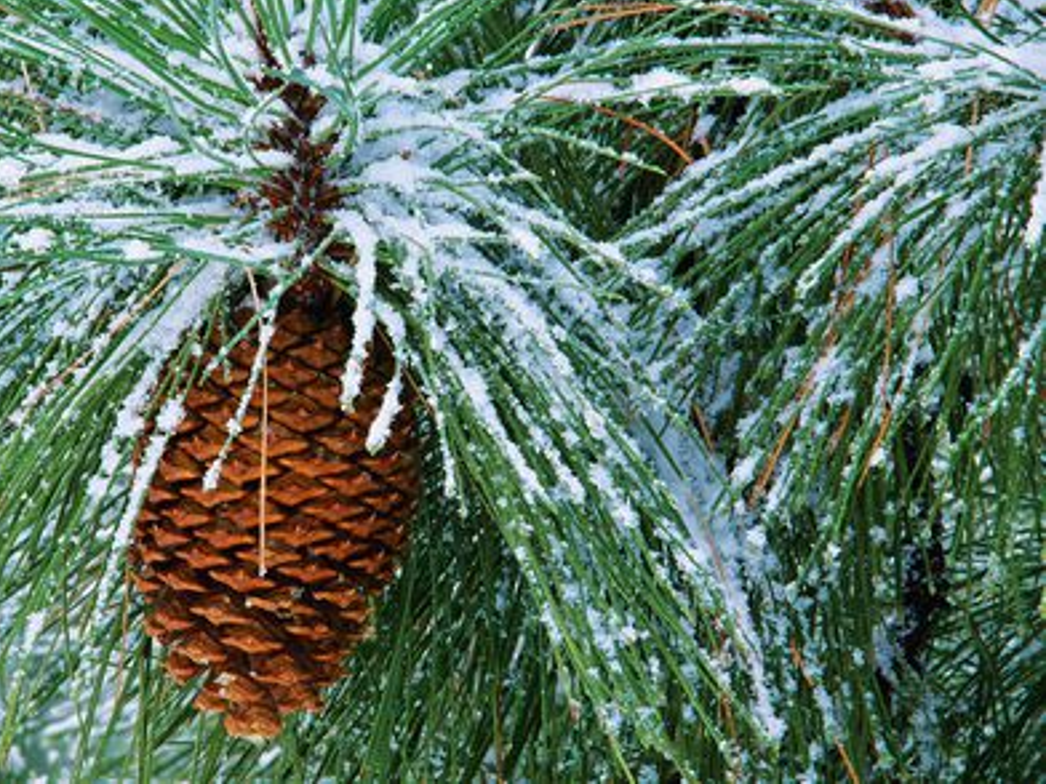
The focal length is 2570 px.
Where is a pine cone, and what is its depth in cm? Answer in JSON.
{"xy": [276, 526], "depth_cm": 70.8}
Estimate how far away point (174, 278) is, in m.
0.71
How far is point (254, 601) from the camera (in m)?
0.72
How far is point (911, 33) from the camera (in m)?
0.71
